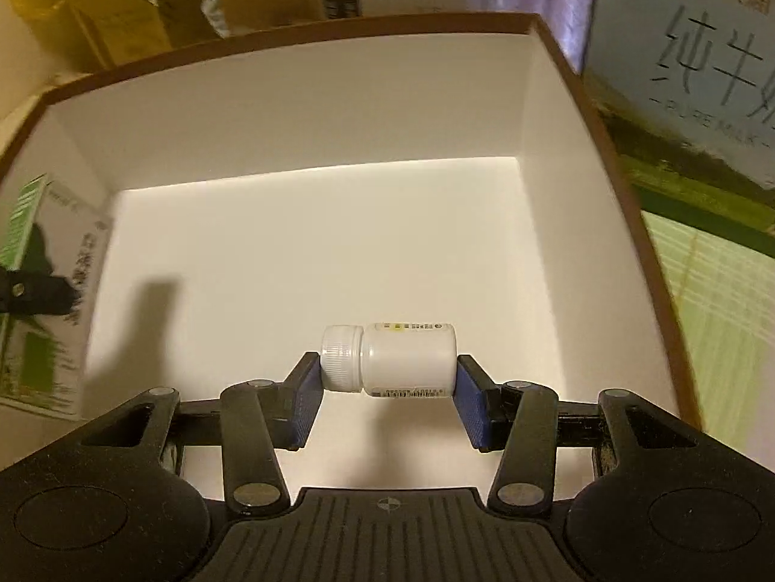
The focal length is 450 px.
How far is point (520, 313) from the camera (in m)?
0.249
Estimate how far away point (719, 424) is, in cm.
19.6
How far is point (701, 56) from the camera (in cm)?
17.5
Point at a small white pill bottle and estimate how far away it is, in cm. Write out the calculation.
Location: (384, 357)
Edge pixels: (320, 360), (455, 360)
Apparent size = 455 - 320 = 135 px
Physical size ≈ 4.1 cm
Depth = focal length * physical size / apparent size = 450 * 4.1 / 135 = 13.7 cm
